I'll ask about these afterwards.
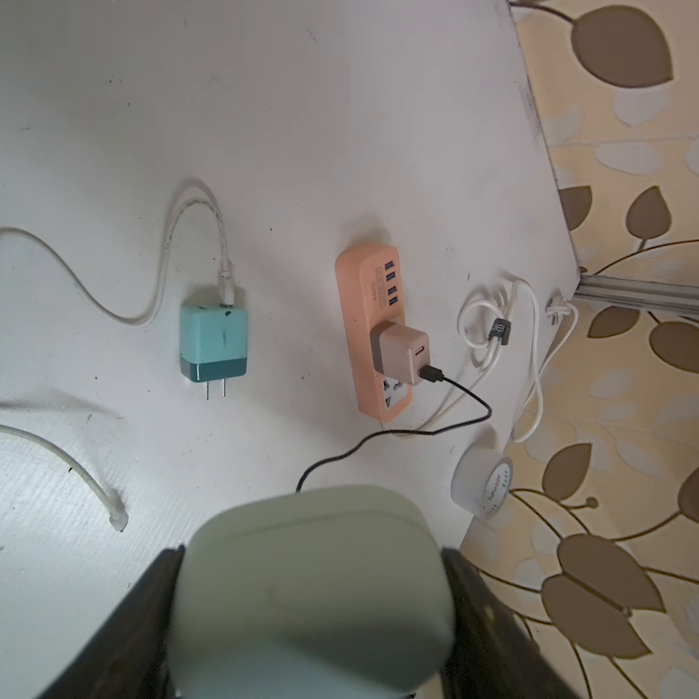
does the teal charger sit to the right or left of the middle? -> left
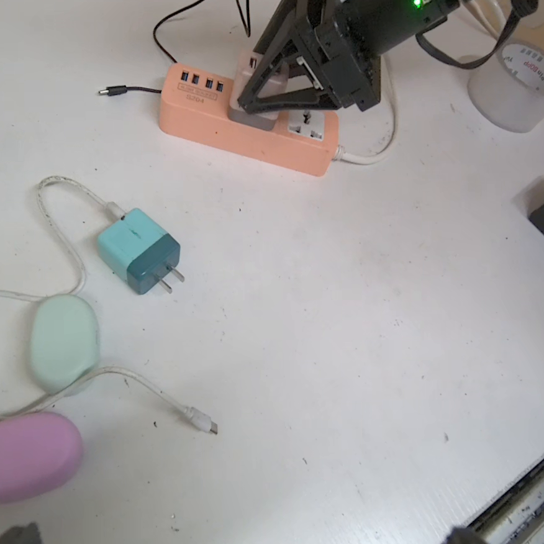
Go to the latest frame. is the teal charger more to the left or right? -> left
